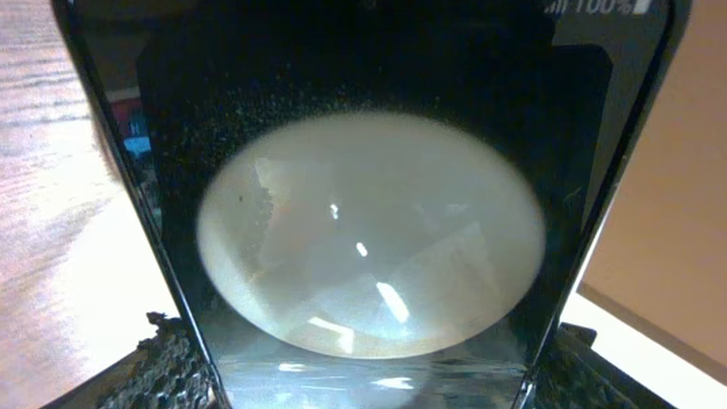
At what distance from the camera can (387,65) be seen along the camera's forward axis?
59 mm

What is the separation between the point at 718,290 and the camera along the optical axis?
2.493 ft

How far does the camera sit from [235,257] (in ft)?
0.253

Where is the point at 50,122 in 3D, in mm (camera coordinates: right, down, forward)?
(-130, -34, 185)

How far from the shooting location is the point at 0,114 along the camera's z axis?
16.9 cm

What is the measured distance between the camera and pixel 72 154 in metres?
0.199

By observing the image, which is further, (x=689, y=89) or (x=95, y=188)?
(x=689, y=89)

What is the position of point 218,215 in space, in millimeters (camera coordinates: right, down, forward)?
(-24, 2, 73)

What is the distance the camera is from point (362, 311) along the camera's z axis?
0.085m

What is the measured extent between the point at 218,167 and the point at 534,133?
48 mm

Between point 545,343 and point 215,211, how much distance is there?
0.069m

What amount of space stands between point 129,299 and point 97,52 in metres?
0.253

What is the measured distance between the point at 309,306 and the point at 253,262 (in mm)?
14

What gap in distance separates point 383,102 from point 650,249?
922 millimetres

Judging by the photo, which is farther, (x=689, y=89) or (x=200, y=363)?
(x=689, y=89)

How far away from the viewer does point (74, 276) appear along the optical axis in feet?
0.762

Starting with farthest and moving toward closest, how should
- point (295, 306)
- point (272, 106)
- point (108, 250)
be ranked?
1. point (108, 250)
2. point (295, 306)
3. point (272, 106)

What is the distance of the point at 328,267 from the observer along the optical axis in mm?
77

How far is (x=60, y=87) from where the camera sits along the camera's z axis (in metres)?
0.181

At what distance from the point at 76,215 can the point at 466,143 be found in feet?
0.706

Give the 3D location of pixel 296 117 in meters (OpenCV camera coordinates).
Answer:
(-0.010, -0.013, 0.064)

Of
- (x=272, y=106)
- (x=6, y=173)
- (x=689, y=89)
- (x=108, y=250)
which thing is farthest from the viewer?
(x=689, y=89)

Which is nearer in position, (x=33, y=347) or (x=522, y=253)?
(x=522, y=253)
